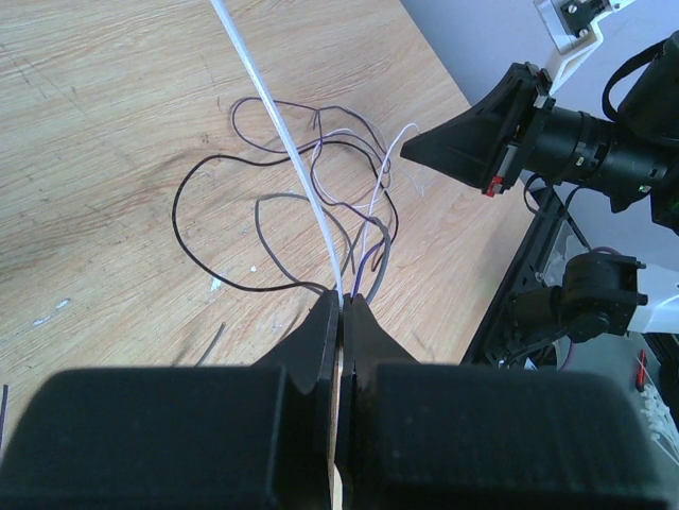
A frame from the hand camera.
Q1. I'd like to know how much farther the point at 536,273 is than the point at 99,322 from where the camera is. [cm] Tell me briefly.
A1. 33.8 cm behind.

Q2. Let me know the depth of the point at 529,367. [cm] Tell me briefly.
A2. It's about 54.7 cm away.

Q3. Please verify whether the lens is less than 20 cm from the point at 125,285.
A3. nope

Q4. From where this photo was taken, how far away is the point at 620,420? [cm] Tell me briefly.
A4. Somewhere near 3.1 cm.

